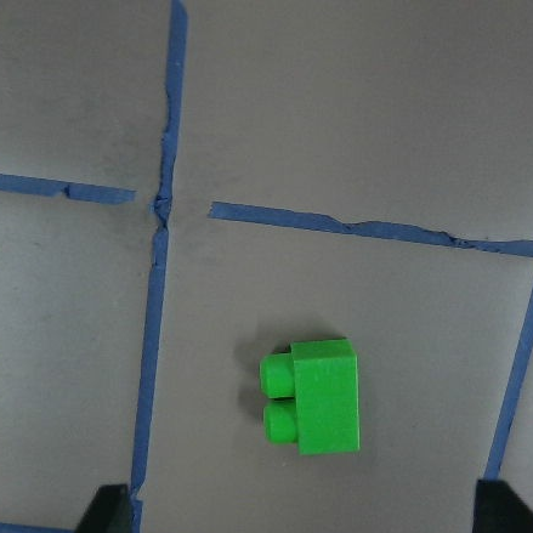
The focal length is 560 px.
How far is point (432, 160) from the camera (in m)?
0.337
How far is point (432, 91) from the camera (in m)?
0.327
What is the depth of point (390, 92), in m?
0.327
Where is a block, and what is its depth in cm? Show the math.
Location: (310, 381)
Opposite edges: (307, 342), (314, 453)
Span in the image = sqrt((314 - 307)^2 + (453 - 342)^2) = 111 px
Real span: about 6.7 cm
Depth = focal length * real span / span in the image = 560 * 6.7 / 111 = 33.8 cm
